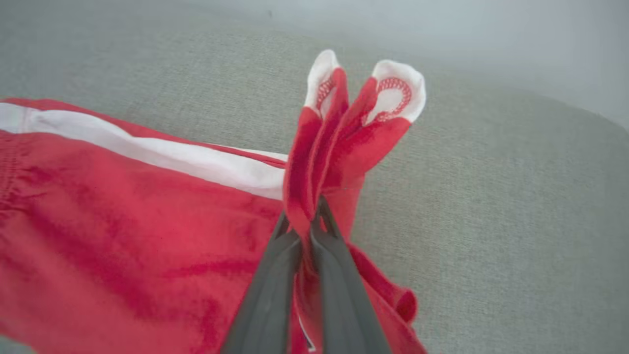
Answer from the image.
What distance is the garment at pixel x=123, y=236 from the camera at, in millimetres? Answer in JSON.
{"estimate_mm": 143}
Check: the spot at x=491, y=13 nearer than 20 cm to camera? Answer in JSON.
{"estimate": false}
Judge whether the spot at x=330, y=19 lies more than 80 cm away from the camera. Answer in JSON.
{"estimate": false}
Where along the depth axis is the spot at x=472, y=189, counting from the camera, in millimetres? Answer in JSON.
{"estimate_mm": 188}
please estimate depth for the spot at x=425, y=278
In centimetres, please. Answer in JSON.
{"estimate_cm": 17}
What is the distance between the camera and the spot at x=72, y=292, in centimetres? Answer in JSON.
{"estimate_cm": 13}
